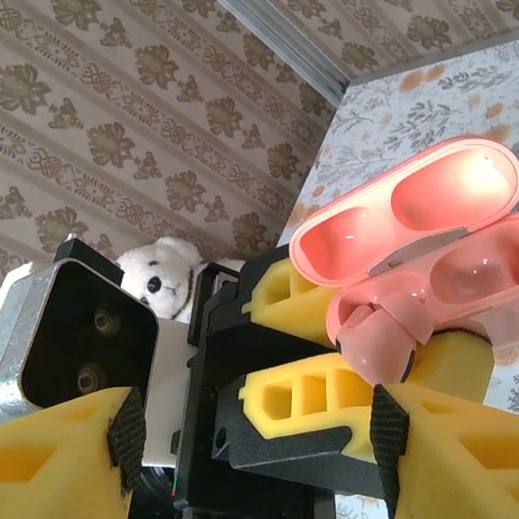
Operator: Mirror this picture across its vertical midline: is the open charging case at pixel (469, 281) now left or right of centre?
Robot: left
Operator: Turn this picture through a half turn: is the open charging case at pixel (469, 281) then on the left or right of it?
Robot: left
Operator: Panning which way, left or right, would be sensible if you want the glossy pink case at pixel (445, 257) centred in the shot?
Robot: right
